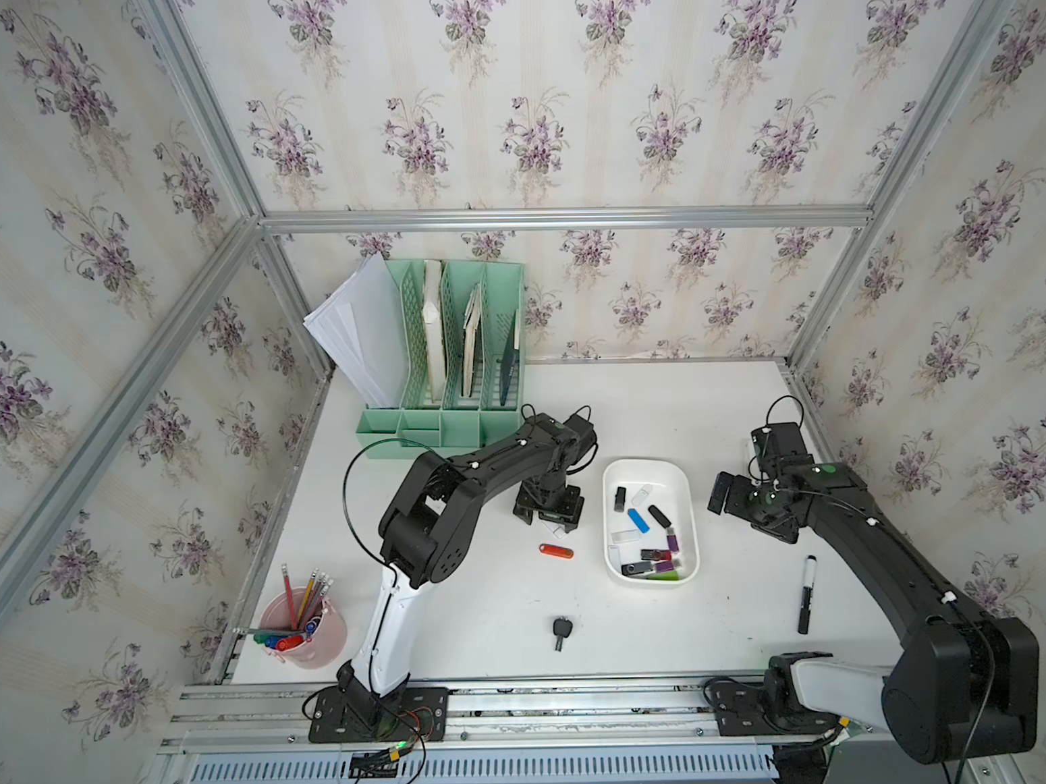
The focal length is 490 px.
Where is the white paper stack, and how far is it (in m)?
(360, 324), 0.965 m
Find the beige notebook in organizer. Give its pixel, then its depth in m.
(471, 351), 1.044 m
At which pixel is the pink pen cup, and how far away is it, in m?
(278, 621), 0.771 m
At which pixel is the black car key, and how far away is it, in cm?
(561, 627), 79.8 cm
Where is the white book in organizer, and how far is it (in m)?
(432, 312), 0.941 m
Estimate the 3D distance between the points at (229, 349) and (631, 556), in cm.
83.3
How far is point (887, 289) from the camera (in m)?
0.97
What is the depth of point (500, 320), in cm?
116.6
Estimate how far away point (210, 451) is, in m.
0.86
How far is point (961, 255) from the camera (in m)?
0.81
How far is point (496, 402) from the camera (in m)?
1.15
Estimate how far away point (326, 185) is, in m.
0.93
